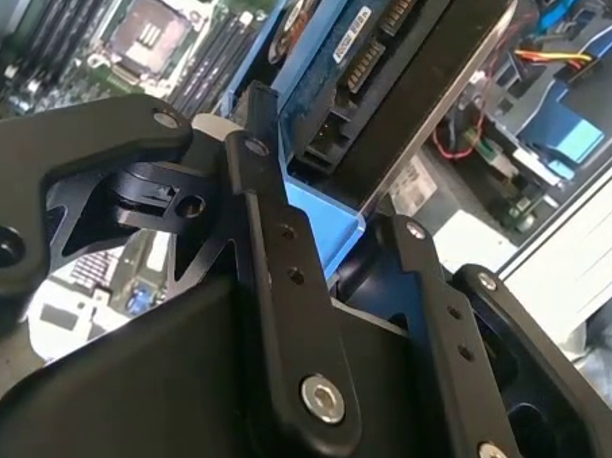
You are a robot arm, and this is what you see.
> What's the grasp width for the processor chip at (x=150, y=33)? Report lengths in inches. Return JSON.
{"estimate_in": 2.0}
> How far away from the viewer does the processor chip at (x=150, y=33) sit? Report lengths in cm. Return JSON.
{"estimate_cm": 46.0}
